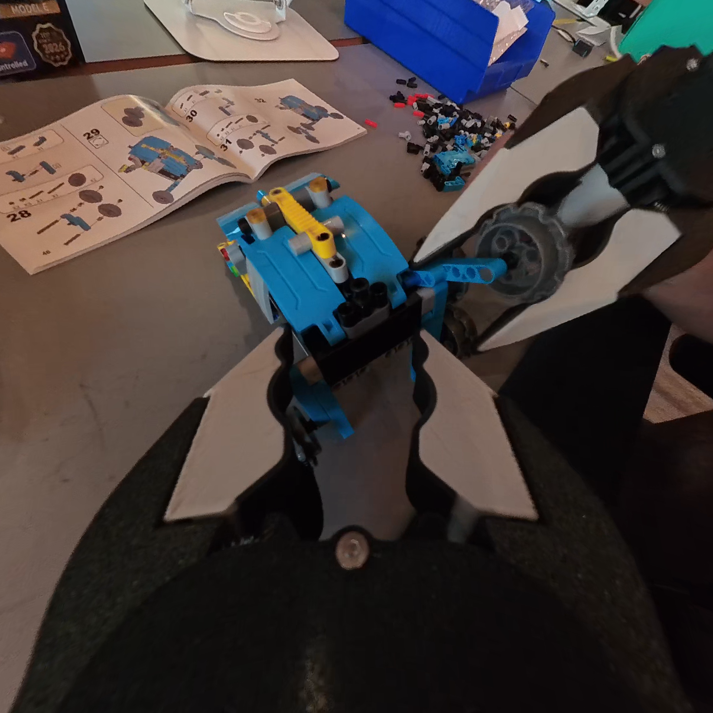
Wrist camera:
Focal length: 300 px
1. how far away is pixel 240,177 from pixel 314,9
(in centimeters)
Approximately 50 centimeters.
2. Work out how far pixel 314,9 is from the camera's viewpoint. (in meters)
Approximately 0.52 meters.
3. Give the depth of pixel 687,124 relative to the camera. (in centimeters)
Approximately 13 centimeters.
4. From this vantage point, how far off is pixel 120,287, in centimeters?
Approximately 21 centimeters.
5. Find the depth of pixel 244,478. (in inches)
Approximately 3 inches.
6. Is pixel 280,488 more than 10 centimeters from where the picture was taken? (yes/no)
No.
